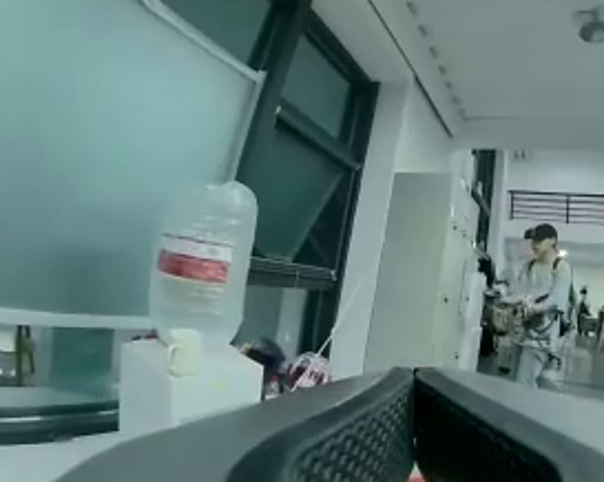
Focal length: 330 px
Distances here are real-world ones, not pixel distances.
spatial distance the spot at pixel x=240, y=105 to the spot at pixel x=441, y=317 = 160.9 cm
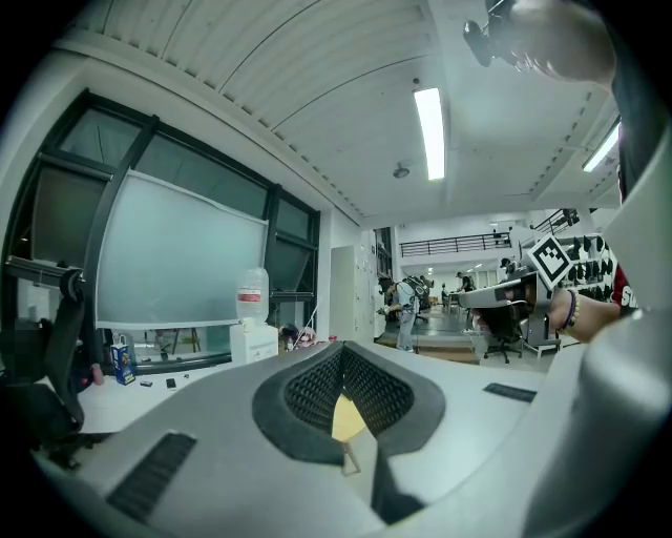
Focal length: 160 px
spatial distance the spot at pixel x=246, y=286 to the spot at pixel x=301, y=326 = 161.4 cm
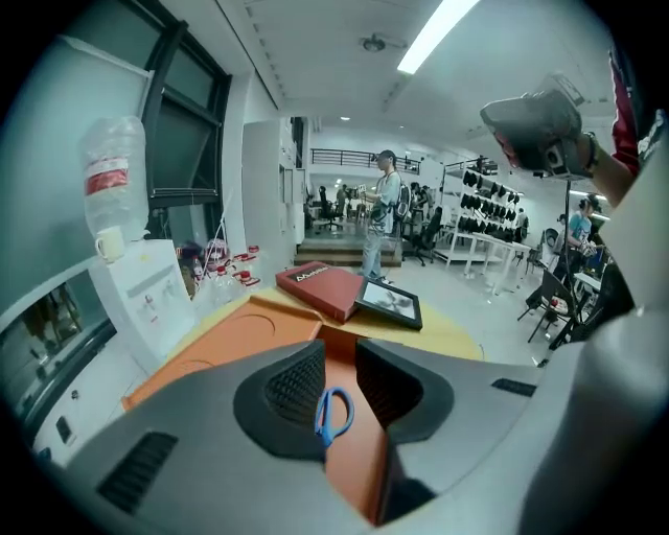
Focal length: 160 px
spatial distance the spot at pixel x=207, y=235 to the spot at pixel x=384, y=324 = 201.9 cm
